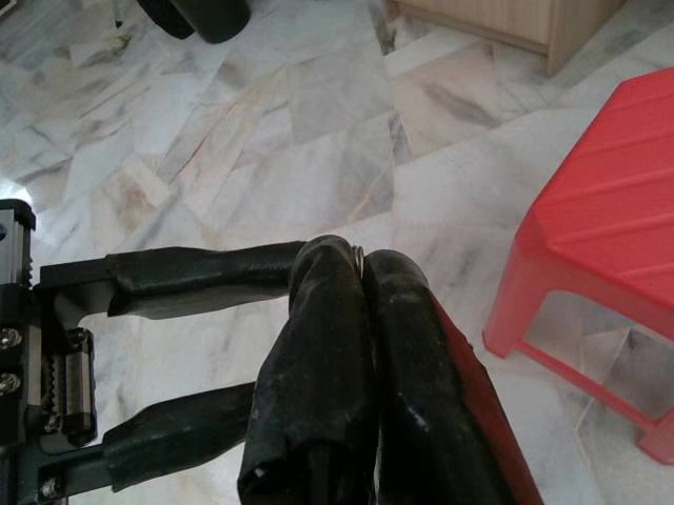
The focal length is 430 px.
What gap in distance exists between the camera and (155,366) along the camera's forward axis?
1.084m

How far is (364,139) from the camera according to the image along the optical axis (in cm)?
117.9

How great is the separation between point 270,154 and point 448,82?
1.802 ft

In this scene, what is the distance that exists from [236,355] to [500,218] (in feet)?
2.255

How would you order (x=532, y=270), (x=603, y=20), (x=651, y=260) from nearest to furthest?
(x=651, y=260)
(x=532, y=270)
(x=603, y=20)

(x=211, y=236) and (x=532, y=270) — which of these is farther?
(x=211, y=236)

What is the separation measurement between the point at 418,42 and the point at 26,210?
1.347 meters

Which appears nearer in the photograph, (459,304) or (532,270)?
(532,270)

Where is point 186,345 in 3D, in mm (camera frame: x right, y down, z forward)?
(-374, 257, 1078)

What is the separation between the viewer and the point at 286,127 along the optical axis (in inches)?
51.82

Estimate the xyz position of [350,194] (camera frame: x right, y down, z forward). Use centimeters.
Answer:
(4.1, -13.2, 111.0)

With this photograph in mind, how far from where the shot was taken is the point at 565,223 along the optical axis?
43.6cm

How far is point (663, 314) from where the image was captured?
0.375 metres

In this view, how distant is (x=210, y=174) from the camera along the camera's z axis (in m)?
1.347

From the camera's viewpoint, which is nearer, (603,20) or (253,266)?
(253,266)

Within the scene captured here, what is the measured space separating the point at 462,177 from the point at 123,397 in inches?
39.61

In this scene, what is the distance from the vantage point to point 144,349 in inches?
44.04

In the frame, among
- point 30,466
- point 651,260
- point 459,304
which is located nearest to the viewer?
point 30,466

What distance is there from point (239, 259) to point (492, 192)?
0.942 meters

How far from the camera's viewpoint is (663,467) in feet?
2.177

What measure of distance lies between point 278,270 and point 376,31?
4.727 feet

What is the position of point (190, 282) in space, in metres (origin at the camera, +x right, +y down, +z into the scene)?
(-0.042, 0.011, 0.125)

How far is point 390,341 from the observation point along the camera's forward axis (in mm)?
63
